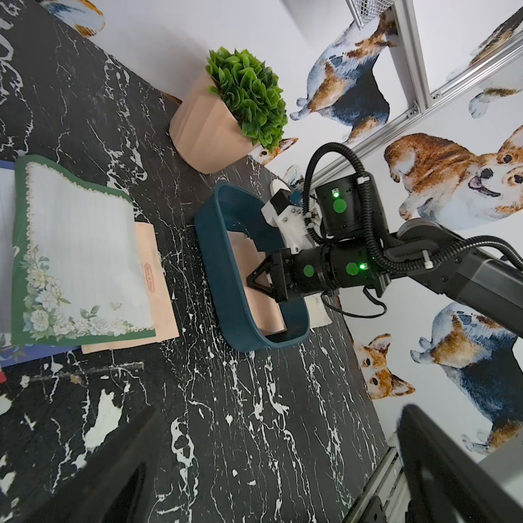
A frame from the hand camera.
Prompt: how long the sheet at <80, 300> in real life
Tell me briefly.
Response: The span of the sheet at <80, 300> along its longest direction is 6.4 inches.

